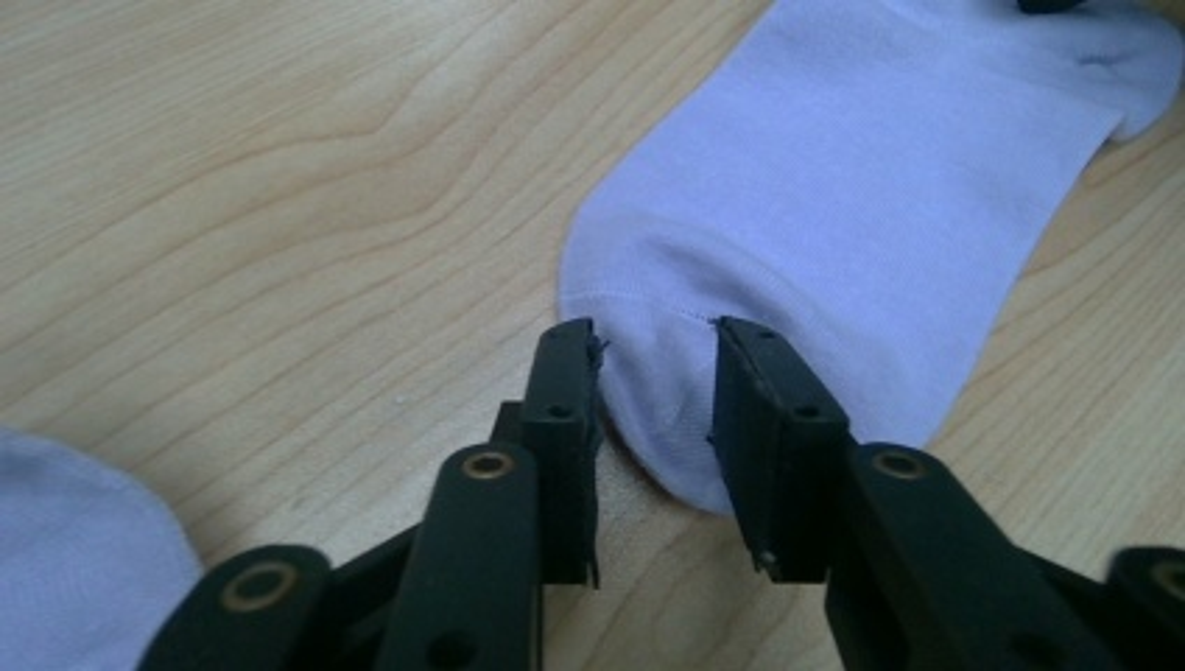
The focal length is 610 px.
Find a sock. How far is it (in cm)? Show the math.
Pixel: (828, 205)
Endpoints: (691, 95), (994, 311)
Size in pixels = √((994 − 691)² + (311 − 95)²) = 372 px
True size ≈ 8.1 cm
Distance = focal length × true size / size in pixels = 610 × 8.1 / 372 = 13.3 cm
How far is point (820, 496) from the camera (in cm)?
7.3
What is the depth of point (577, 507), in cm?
7.3
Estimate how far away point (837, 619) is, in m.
0.07
